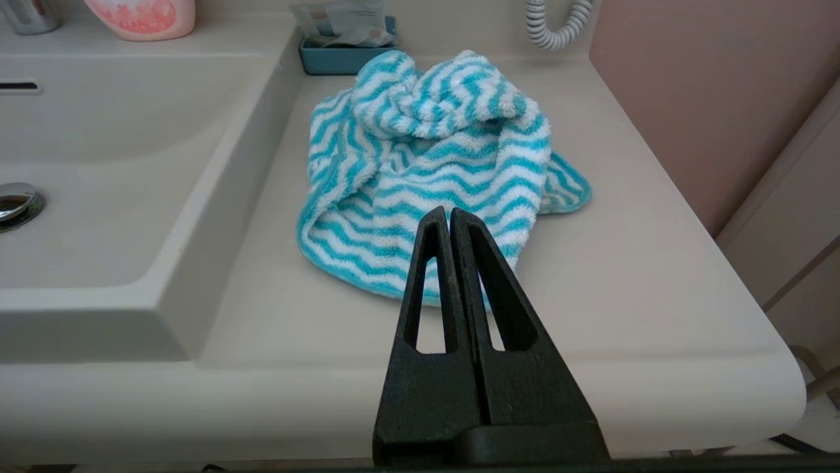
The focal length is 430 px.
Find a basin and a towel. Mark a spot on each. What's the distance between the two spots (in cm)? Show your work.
Basin: pixel (141, 132), depth ≈ 46.0 cm
Towel: pixel (430, 140), depth ≈ 34.2 cm
Gap across the image ≈ 31.3 cm
Depth gap = 46.0 - 34.2 = 11.8 cm
Distance = √(gap across the image² + depth gap²) = √(31.3² + 11.8²) = 33.5 cm
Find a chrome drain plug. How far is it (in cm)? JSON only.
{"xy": [21, 199], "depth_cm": 43.2}
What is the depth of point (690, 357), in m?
0.26
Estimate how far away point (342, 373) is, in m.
0.25
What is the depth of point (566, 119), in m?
0.43
